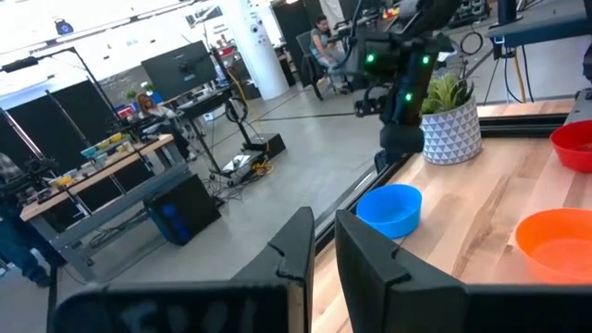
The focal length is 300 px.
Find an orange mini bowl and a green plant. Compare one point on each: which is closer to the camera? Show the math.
Orange mini bowl: at (553, 232), depth ≈ 40.3 cm
Green plant: at (450, 89), depth ≈ 62.5 cm
Depths: 40.3 < 62.5
Closer: orange mini bowl
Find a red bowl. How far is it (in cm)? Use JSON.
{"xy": [572, 135], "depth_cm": 55.0}
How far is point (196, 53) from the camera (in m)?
3.37
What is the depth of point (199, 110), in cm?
336.0
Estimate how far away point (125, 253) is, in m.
3.09
